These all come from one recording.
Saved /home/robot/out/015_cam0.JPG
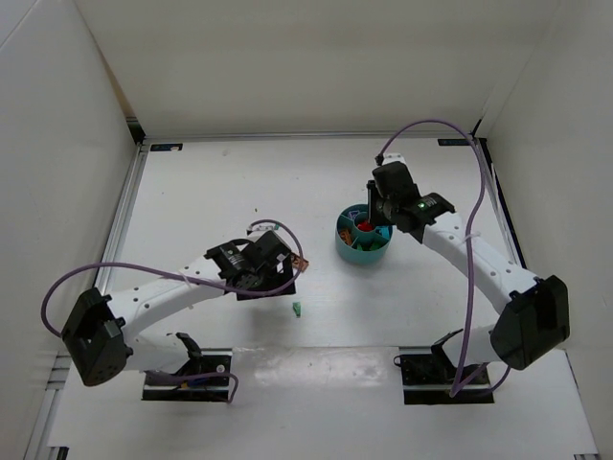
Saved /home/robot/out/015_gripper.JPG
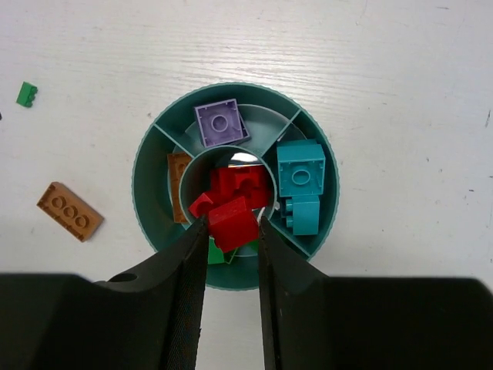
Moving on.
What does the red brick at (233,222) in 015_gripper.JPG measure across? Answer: 2.1 cm.
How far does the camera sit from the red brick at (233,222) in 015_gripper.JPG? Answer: 13.5 cm.
